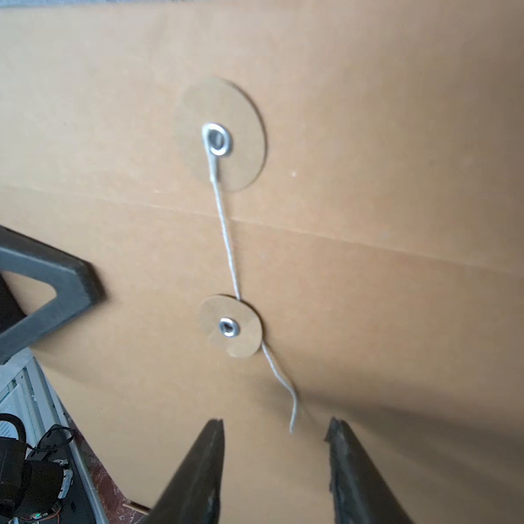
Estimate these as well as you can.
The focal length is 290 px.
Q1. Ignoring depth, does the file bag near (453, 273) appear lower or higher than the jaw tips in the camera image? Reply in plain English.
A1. In the camera image, the file bag near (453, 273) appears higher than the jaw tips.

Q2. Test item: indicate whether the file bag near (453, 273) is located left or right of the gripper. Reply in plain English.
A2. Easy: right.

